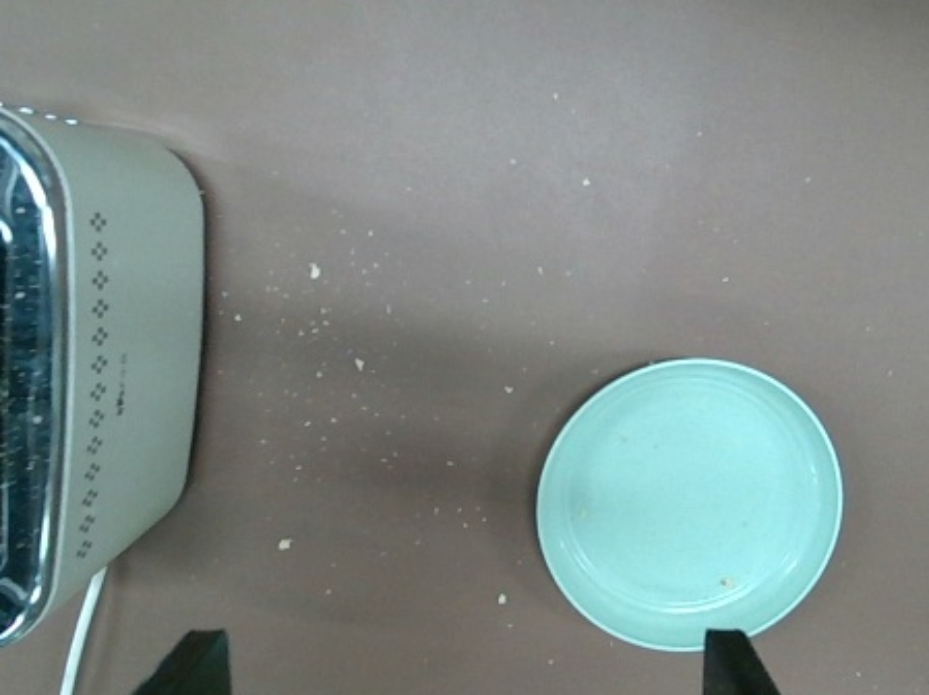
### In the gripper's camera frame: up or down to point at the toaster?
up

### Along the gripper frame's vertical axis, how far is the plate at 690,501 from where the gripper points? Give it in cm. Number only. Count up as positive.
-7.5

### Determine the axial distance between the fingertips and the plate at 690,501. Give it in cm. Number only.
36.7

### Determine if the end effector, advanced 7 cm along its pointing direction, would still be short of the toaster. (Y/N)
Y

